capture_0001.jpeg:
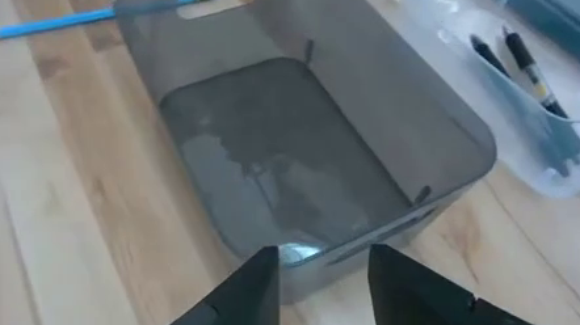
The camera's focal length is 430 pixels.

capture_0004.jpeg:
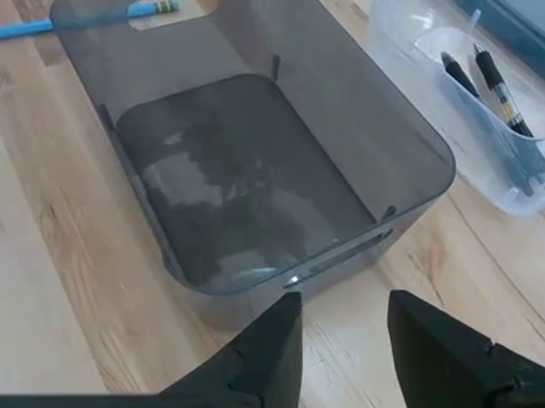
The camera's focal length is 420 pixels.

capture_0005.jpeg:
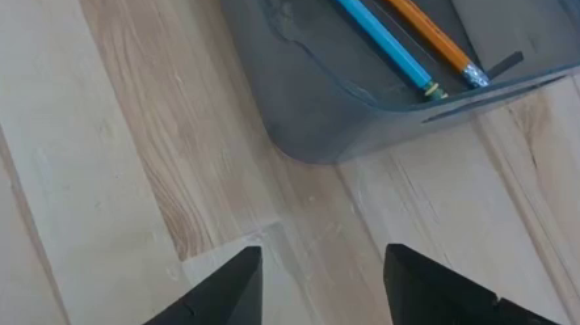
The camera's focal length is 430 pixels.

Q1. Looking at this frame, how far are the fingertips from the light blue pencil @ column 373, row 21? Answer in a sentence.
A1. Distance from the claw tips to the light blue pencil @ column 373, row 21 is estimated at 14.6 cm.

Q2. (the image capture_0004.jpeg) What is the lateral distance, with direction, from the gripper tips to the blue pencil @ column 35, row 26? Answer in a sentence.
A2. Measured left/right from the fingertips, the blue pencil @ column 35, row 26 sits 21.6 cm left.

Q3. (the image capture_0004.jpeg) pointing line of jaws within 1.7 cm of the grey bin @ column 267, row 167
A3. no

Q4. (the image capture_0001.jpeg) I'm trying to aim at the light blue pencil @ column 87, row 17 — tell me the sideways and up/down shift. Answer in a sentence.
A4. The sideways and vertical offset from the gripper's axis to the light blue pencil @ column 87, row 17 is 17.2 cm left and 6.4 cm up.

